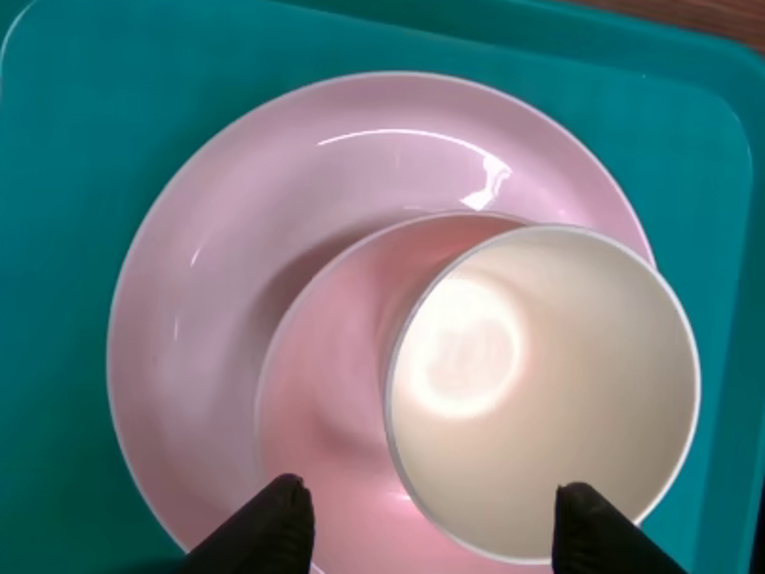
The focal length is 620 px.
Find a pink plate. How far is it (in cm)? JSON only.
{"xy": [372, 151], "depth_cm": 21.0}
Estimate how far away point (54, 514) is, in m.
0.205
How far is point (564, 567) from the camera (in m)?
0.090
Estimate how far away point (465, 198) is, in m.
0.220
